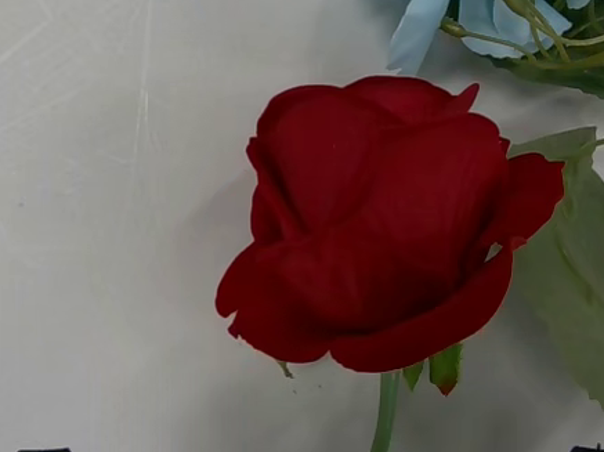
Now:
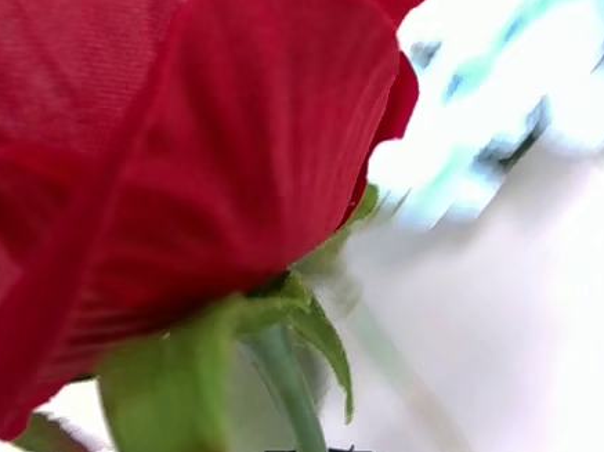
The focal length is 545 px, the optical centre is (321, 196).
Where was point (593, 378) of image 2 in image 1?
out of view
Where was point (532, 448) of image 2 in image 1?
out of view
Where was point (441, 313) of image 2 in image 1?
out of view
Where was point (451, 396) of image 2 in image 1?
out of view
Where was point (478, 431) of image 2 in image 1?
out of view
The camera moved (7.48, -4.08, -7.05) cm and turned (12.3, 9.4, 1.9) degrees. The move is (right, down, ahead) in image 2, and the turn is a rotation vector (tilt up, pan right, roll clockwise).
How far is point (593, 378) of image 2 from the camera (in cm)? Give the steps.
Same point in image 1: out of view, so can't triangulate
Depth ≈ 34.7 cm
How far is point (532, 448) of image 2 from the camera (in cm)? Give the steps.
Same point in image 1: out of view, so can't triangulate
Depth ≈ 32.0 cm
